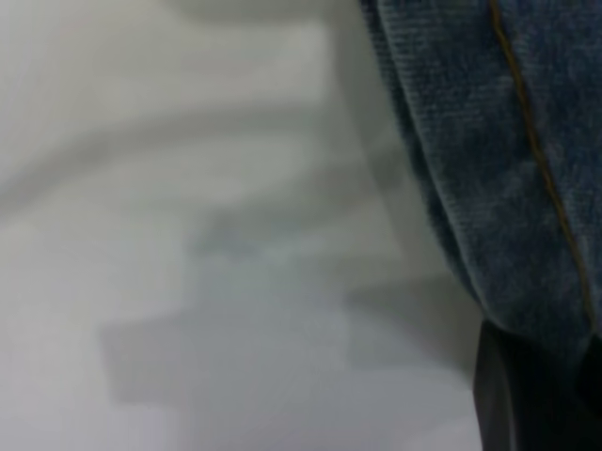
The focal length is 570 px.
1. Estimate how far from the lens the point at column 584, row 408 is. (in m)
0.09 meters.
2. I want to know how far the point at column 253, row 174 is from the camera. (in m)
0.13 meters.
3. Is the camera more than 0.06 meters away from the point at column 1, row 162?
Yes.
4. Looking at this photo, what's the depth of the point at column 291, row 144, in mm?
130 millimeters.
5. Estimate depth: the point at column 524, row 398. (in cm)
9 centimeters.
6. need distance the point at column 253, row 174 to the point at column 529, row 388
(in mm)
73 millimeters.
